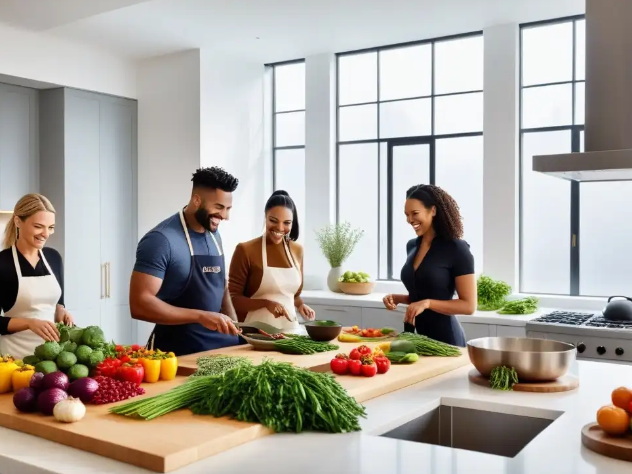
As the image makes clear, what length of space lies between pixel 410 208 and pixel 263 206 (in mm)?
3625

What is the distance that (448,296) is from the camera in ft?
11.7

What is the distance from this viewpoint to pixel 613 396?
5.85 ft

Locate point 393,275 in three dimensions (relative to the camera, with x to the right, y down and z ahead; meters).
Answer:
(0.77, 0.38, 6.47)

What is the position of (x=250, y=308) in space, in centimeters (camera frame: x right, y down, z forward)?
(-37, 40, 364)

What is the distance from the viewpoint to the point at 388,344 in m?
3.08

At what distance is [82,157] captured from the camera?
19.7ft

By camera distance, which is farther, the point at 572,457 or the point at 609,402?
the point at 609,402

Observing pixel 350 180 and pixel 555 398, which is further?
pixel 350 180

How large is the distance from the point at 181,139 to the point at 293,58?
5.17 ft

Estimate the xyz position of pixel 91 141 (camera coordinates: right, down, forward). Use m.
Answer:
(-2.11, -0.89, 6.10)

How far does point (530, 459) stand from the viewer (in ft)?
5.37

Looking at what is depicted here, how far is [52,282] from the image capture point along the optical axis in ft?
11.7

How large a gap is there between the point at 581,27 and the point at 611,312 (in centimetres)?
249

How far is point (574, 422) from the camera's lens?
6.43 ft

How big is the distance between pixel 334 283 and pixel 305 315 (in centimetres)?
255

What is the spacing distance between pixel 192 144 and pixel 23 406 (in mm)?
4497

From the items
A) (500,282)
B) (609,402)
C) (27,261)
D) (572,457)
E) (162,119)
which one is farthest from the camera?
(162,119)

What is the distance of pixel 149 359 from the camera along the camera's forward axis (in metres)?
2.31

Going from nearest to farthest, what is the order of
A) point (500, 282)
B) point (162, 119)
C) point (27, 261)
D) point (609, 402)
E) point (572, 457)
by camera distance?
point (572, 457)
point (609, 402)
point (27, 261)
point (500, 282)
point (162, 119)

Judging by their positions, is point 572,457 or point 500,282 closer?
point 572,457

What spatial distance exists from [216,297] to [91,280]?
10.6ft

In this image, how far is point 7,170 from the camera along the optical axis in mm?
5764
